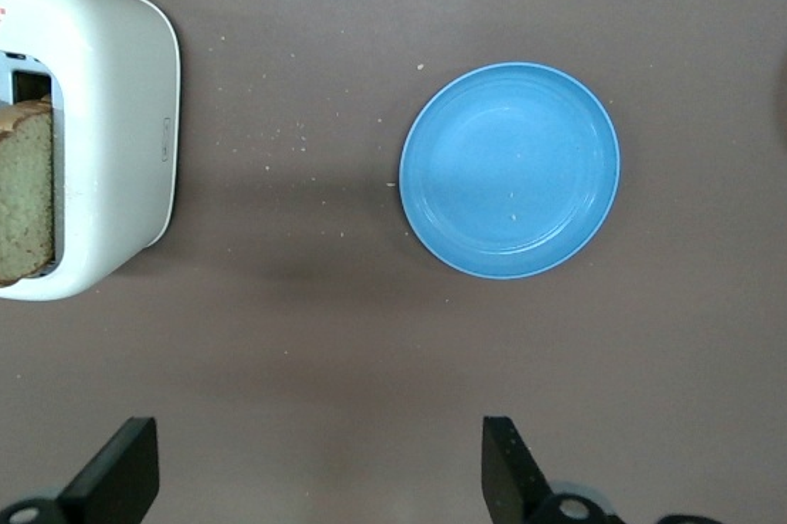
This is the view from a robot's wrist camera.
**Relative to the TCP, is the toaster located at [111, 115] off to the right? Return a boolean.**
false

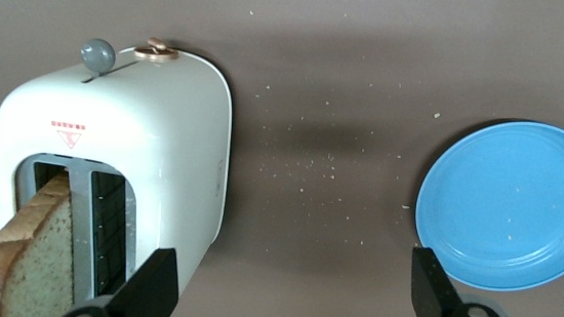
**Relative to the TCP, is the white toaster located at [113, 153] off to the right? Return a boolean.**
false

